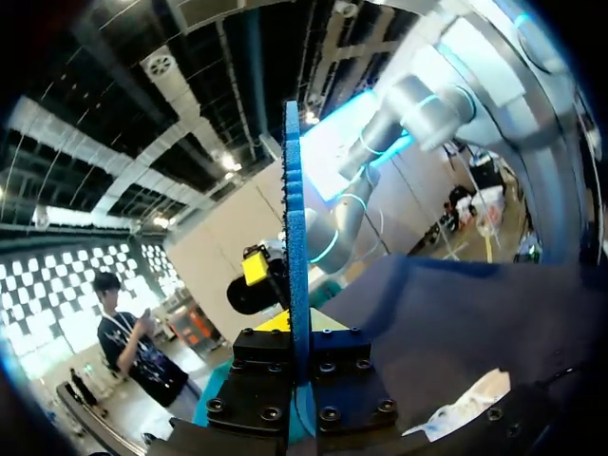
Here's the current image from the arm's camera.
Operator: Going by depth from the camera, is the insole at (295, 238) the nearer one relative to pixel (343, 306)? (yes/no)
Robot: yes
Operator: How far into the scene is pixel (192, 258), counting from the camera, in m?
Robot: The camera is 2.269m from pixel (192, 258).
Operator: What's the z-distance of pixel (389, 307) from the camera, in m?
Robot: Looks like 0.611m.
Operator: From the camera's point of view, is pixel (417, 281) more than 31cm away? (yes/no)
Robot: yes
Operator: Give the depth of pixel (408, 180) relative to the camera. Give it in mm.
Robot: 2253mm from the camera.
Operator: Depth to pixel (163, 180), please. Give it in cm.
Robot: Depth: 469.9cm.
